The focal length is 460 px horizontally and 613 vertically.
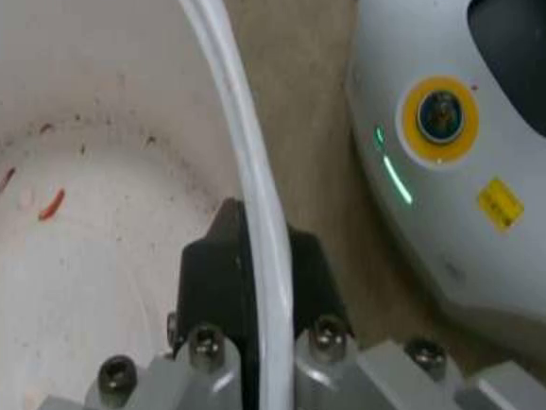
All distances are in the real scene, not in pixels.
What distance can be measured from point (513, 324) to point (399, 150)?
0.208 metres

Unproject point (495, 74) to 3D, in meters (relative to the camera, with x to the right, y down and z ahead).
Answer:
(0.252, -0.113, 0.564)

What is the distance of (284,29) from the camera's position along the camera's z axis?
2.913 feet

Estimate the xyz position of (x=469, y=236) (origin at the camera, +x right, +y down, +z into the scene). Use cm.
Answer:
(22.1, 2.7, 55.9)

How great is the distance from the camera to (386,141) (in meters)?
0.603

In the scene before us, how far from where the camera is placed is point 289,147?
834 mm

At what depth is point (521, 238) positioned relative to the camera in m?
0.537

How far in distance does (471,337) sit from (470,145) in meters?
0.269

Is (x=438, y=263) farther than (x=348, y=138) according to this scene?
No

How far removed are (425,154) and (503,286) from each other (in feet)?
0.457

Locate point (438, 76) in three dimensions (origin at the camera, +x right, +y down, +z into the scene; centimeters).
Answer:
(19.3, -11.5, 57.3)

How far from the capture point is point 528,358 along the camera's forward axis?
699 millimetres

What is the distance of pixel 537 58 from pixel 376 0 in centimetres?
19.2

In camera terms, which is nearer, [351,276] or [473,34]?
[473,34]

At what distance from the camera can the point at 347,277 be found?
0.771 meters

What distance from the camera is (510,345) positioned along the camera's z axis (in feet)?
2.220

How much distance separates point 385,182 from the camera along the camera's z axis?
63.0 centimetres

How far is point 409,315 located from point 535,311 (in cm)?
21.5

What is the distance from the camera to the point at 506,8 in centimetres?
57.9

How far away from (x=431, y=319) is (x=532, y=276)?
0.217 m
